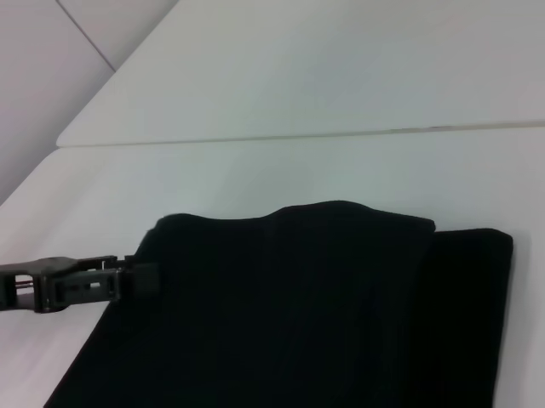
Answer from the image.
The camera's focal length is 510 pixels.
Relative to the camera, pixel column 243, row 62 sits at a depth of 24.7 inches.
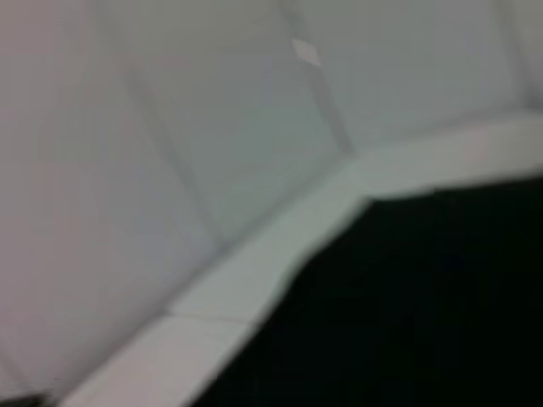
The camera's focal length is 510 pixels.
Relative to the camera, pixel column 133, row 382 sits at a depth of 26.1 inches.
